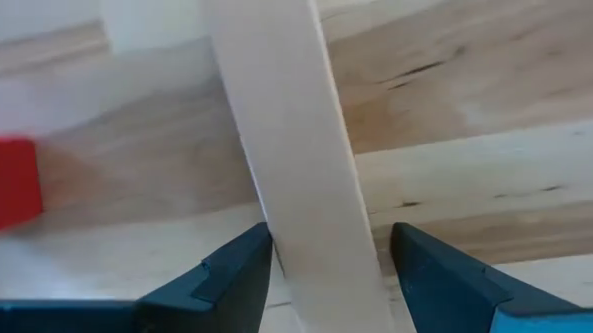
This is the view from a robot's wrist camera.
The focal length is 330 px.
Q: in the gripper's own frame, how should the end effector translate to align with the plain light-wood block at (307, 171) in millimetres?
11 millimeters left and 27 millimeters up, roughly.
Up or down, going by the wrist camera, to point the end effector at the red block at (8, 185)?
The answer is up.
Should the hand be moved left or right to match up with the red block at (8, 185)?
Left, that's it.
